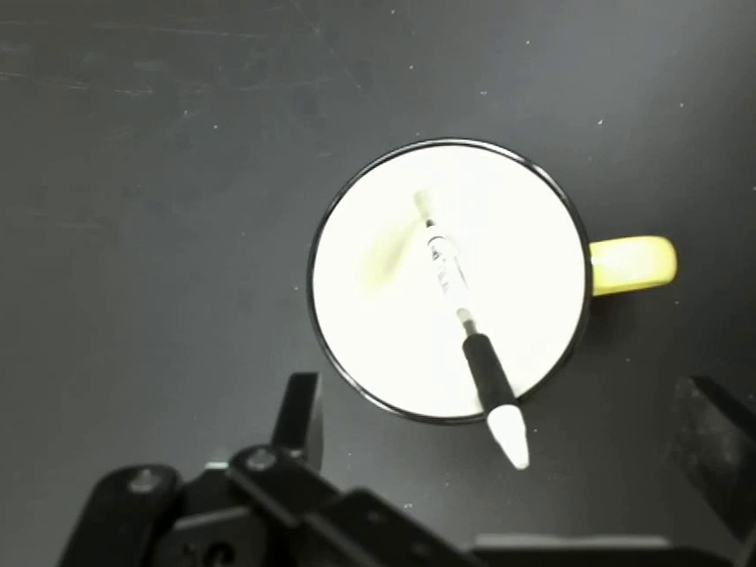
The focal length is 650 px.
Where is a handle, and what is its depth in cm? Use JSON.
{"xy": [633, 260], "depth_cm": 21.7}
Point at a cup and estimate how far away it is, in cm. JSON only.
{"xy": [385, 321], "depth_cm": 23.5}
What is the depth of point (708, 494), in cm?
14.4
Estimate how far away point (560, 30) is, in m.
0.296
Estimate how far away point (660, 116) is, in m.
0.286
